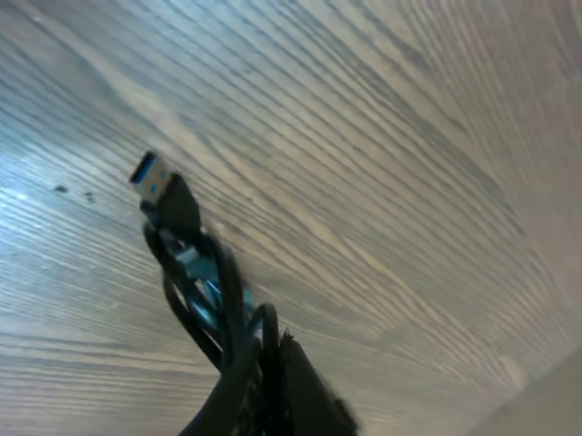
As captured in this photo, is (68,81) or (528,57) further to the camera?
(528,57)

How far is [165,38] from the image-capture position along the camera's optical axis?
18.1cm

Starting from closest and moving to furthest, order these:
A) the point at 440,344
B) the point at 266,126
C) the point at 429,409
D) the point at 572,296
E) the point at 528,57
the point at 266,126 → the point at 528,57 → the point at 440,344 → the point at 572,296 → the point at 429,409

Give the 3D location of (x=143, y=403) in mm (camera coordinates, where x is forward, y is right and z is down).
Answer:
(337, -129, 162)

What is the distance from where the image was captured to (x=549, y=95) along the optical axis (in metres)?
0.31

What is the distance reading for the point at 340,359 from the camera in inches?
16.70

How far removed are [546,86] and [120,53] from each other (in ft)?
0.98

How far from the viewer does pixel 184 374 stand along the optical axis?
0.34 meters

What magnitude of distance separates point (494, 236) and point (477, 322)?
158mm

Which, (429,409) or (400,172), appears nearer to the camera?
(400,172)

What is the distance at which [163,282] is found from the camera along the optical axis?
0.874 feet

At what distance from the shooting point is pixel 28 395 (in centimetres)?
27.9

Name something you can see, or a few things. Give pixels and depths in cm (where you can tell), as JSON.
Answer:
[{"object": "blue-tipped USB plug", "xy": [148, 176], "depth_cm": 21.7}, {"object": "cables", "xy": [232, 291]}]

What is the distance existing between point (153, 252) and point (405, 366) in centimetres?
37.9

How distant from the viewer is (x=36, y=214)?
0.20 metres

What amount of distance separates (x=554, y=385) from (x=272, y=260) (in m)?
0.73

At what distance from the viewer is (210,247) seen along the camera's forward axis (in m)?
0.26

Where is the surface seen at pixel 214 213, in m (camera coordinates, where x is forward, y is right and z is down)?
(0.250, -0.049, -0.003)
